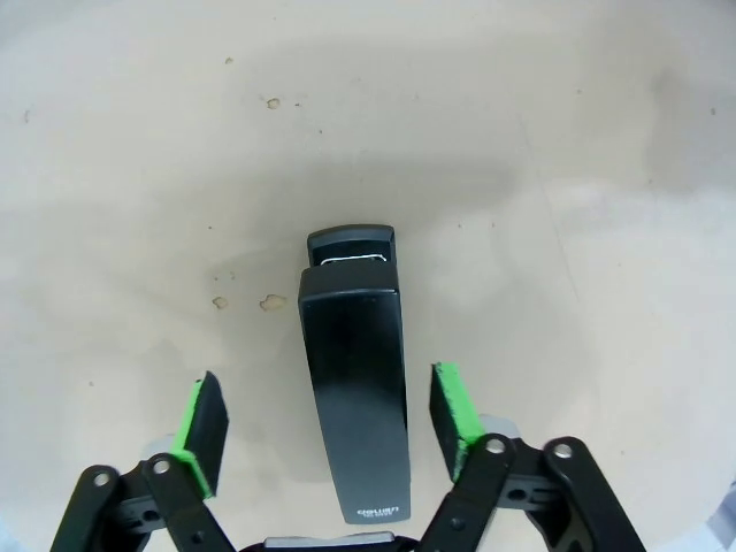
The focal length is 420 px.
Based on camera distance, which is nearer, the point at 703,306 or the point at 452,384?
the point at 452,384

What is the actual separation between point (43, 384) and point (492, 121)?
254 millimetres

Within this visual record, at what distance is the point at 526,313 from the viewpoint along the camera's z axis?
0.547ft

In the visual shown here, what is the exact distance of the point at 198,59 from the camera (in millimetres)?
139

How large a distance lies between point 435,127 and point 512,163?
3.3 cm

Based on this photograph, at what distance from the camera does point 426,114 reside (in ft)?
0.480

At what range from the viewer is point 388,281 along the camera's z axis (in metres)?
0.109

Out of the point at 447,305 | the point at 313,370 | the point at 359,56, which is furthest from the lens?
the point at 447,305

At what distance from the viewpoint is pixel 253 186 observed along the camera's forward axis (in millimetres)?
152

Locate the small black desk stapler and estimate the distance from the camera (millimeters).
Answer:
[351,380], 117 millimeters

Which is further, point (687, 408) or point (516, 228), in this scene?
point (687, 408)

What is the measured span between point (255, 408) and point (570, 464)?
132 millimetres

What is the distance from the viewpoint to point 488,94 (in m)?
0.144

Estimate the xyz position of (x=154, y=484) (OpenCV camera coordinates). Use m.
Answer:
(-0.055, 0.051, 0.089)

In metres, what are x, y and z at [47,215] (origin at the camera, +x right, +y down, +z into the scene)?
(-0.149, -0.032, 0.152)

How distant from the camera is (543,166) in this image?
151 mm

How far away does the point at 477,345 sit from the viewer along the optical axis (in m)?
0.170

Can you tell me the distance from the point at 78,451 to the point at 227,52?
22.0 centimetres
